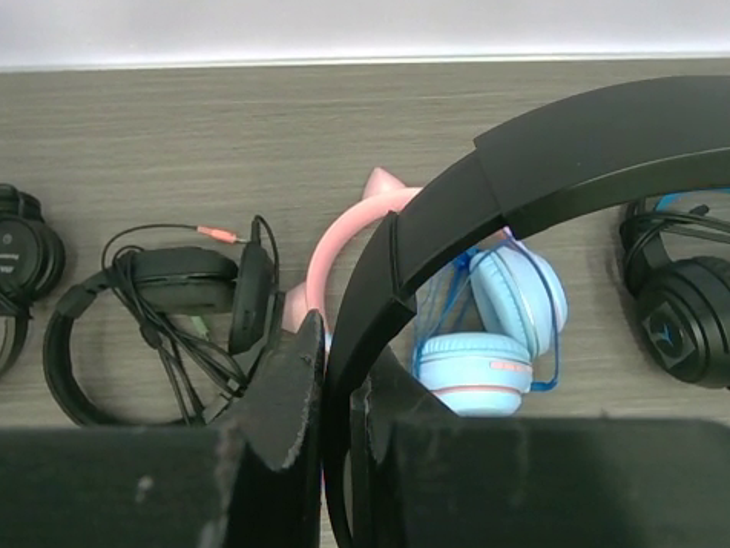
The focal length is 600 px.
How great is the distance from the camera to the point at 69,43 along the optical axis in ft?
1.870

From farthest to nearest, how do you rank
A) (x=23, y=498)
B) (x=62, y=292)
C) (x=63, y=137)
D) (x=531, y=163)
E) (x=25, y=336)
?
(x=63, y=137), (x=62, y=292), (x=25, y=336), (x=531, y=163), (x=23, y=498)

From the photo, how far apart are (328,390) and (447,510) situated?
0.216ft

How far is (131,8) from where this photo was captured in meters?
0.532

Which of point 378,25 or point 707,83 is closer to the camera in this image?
point 707,83

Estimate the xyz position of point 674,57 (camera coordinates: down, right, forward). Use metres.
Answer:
(-0.220, 0.314, 0.604)

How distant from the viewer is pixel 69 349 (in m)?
0.502

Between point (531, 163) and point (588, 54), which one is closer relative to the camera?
point (531, 163)

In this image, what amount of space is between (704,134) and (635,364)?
1.576ft

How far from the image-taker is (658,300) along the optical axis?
460 mm

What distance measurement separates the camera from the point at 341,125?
572mm

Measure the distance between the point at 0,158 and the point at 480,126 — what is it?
1.495ft

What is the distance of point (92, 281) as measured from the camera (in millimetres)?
464

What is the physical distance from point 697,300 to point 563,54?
297 millimetres

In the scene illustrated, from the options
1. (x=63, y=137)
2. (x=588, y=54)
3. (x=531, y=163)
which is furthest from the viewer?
(x=588, y=54)

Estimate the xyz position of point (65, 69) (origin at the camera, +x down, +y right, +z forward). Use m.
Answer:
(-0.203, -0.299, 0.586)

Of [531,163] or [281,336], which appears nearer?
[531,163]

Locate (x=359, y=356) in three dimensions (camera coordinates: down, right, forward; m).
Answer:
(0.013, -0.001, 0.096)

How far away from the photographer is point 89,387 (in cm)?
49.2

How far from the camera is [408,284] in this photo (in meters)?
0.086

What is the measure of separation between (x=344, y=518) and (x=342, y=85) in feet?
1.738

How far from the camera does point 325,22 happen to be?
0.558 m

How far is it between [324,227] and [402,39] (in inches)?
8.18
